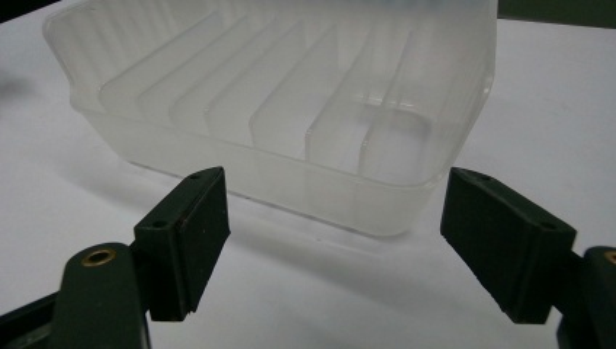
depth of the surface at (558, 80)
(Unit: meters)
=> About 0.274m.
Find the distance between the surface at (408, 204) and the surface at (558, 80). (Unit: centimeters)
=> About 23.8cm.
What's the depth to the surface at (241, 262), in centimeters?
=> About 16.9cm.
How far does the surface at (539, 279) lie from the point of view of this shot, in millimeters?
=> About 68mm.
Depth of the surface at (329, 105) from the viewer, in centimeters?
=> About 15.6cm.
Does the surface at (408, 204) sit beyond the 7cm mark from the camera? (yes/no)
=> Yes.
